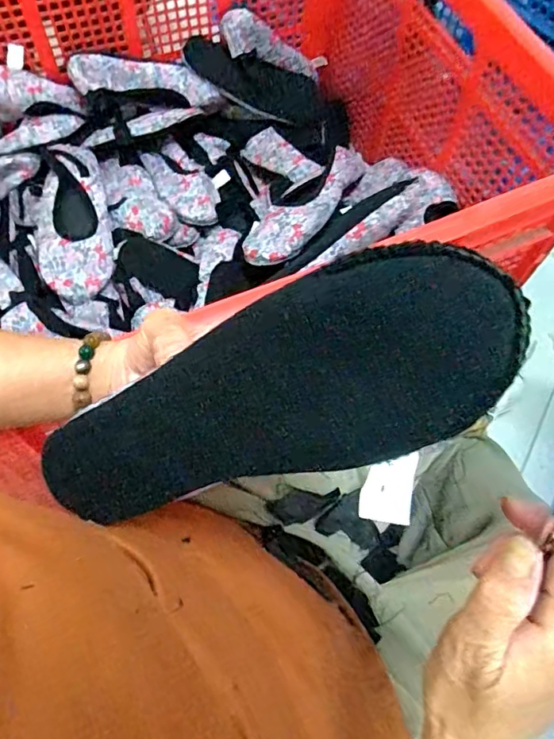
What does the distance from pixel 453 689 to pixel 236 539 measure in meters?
0.22

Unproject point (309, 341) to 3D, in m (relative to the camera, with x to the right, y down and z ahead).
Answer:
(0.014, -0.012, 0.237)

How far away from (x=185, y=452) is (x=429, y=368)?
128mm

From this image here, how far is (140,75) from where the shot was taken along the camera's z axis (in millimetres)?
885

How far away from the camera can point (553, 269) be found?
124.3 cm

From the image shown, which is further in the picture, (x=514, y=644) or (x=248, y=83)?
(x=248, y=83)

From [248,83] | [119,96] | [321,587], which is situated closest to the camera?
[321,587]

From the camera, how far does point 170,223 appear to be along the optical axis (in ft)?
2.86

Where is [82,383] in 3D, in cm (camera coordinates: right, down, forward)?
(-12.1, 0.9, 33.7)

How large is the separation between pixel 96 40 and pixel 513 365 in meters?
0.93

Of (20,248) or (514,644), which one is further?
(20,248)

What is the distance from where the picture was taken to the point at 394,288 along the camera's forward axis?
221mm

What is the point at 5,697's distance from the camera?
18.0 cm

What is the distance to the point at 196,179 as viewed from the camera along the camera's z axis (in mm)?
913

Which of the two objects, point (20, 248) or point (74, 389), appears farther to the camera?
point (20, 248)

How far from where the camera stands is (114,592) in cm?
23.8

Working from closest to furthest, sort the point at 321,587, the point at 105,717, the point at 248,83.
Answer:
the point at 105,717 → the point at 321,587 → the point at 248,83

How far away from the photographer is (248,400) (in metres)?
0.26

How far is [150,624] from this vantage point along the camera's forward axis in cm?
23.7

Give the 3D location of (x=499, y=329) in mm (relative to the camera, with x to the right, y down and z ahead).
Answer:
(89, -16, 215)

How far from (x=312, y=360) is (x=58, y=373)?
0.598 ft

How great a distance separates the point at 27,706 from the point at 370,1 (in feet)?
3.65

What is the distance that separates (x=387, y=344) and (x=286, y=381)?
50 mm
